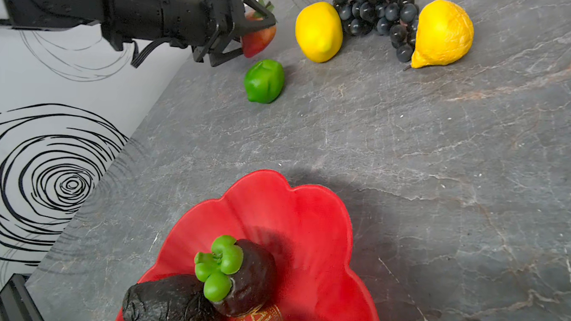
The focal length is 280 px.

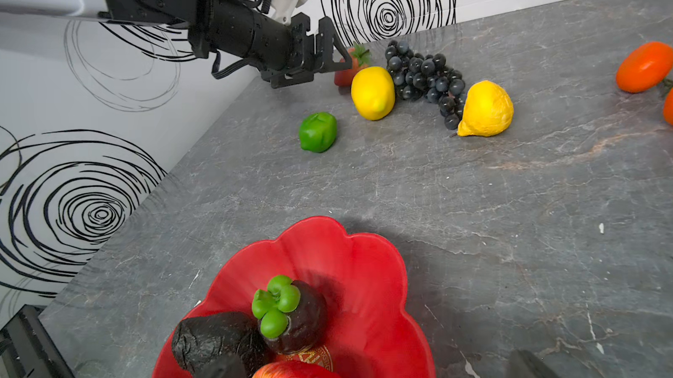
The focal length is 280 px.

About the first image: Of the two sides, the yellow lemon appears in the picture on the right.
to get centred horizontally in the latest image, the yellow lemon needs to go left.
